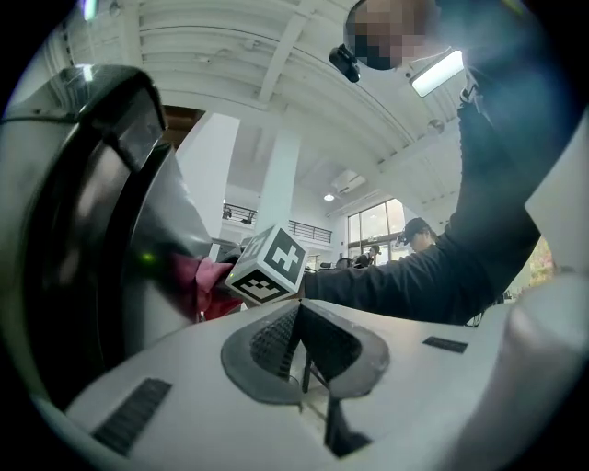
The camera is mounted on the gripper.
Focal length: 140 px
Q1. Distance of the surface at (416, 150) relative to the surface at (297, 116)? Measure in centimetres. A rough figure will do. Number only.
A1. 157

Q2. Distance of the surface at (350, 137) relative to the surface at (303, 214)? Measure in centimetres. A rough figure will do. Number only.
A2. 591

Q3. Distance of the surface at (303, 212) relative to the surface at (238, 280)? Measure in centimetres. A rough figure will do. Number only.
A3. 745

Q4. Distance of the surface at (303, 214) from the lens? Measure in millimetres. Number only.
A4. 7497

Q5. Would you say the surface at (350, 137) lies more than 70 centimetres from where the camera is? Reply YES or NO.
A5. YES.

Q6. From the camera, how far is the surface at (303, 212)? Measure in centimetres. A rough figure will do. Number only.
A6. 748

